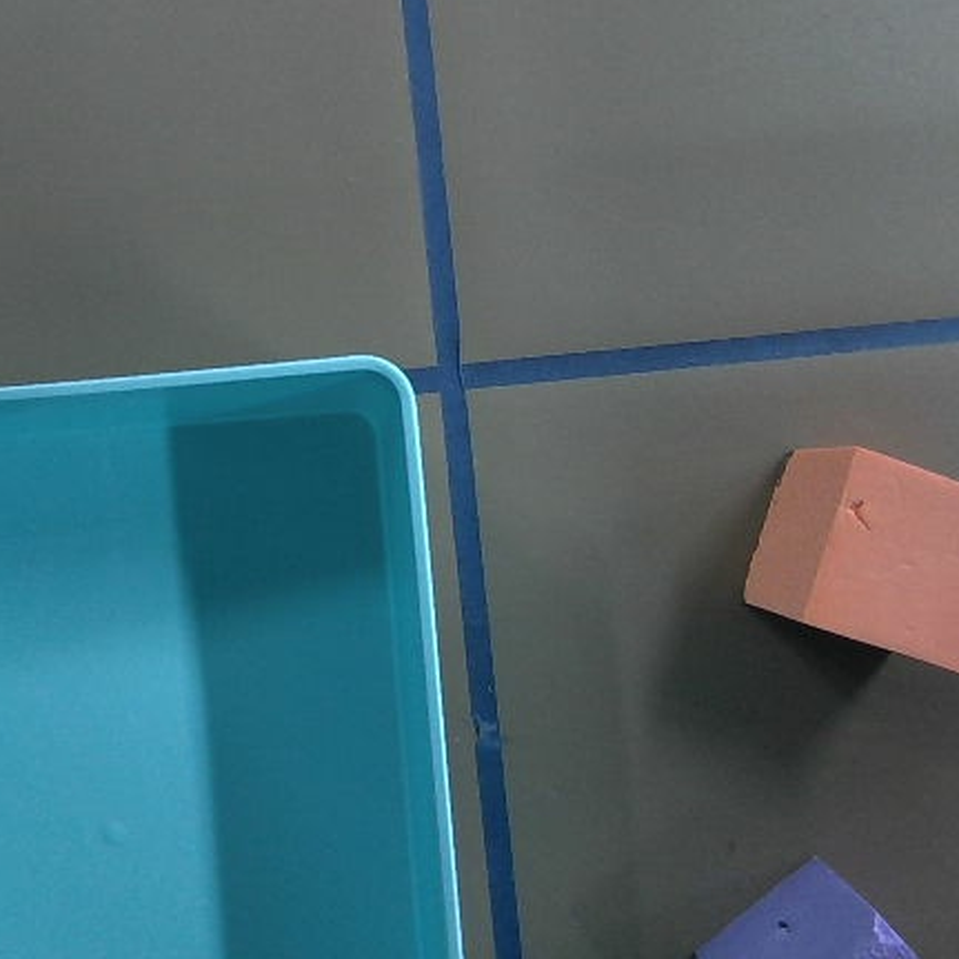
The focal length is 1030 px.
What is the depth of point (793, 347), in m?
0.399
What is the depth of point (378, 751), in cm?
38.9
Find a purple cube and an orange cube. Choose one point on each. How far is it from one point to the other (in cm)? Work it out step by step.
Purple cube: pixel (813, 915), depth ~ 36.8 cm
Orange cube: pixel (886, 553), depth ~ 34.0 cm
Difference across the image ~ 13.3 cm
Depth difference = 36.8 - 34.0 = 2.8 cm
Total distance = sqrt(difference across the image**2 + depth difference**2) = sqrt(13.3**2 + 2.8**2) = 13.6 cm
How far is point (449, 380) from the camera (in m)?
0.396
